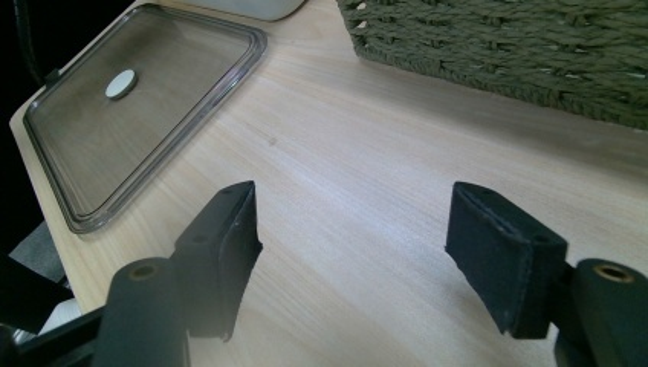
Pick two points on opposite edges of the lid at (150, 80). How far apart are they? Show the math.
True size ≈ 20.2 cm
Edge pixels: (51, 180), (212, 19)
Apparent size = √((212 - 51)² + (180 - 19)²) = 228 px
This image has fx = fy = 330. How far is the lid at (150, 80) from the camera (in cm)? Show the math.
Depth = focal length × true size / apparent size = 330 × 20.2 / 228 = 29.2 cm
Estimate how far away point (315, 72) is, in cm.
22.3
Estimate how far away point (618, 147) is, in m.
0.13
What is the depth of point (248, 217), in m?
0.09
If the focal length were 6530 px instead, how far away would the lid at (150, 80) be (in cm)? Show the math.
Depth = focal length × true size / apparent size = 6530 × 20.2 / 228 = 578.5 cm
